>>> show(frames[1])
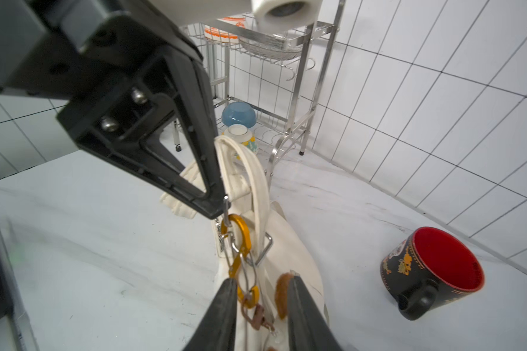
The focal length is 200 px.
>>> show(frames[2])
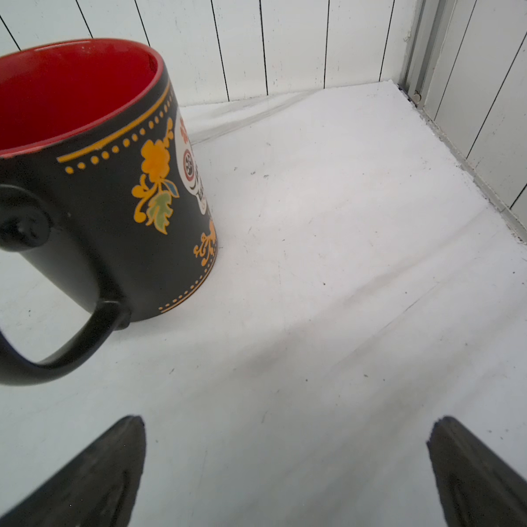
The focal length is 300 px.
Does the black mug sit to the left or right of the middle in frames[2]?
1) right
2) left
2) left
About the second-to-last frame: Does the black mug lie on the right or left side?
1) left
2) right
2) right
